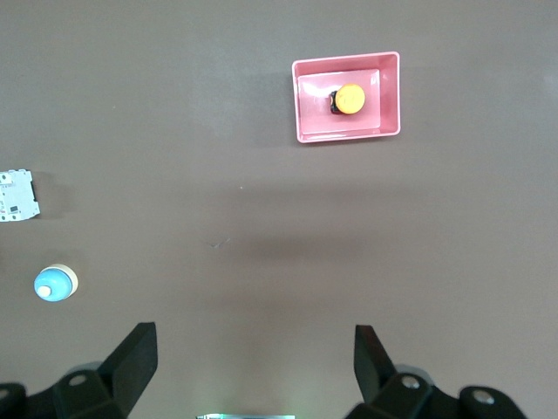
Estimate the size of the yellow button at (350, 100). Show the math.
True size ~ 3.8 cm
Edge pixels: (350, 84), (350, 113)
Size in the image = 113 - 84 = 29 px
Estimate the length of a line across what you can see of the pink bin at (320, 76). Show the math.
True size ~ 15.4 cm
Edge pixels: (295, 101), (398, 93)
Size in the image = sqrt((398 - 295)**2 + (101 - 93)**2) = 103 px
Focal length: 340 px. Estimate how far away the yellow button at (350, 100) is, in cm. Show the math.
Distance from the camera = focal length * true size / size in the image = 340 * 3.8 / 29 = 44.6 cm
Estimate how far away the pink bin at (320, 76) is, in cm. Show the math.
Distance from the camera = focal length * true size / size in the image = 340 * 15.4 / 103 = 50.8 cm
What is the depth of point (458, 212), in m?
0.568
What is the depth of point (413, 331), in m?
0.622
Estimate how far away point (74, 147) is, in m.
0.550
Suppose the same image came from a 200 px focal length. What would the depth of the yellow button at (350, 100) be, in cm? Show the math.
Distance from the camera = focal length * true size / size in the image = 200 * 3.8 / 29 = 26.2 cm
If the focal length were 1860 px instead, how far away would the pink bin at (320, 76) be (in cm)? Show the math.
Distance from the camera = focal length * true size / size in the image = 1860 * 15.4 / 103 = 278.1 cm
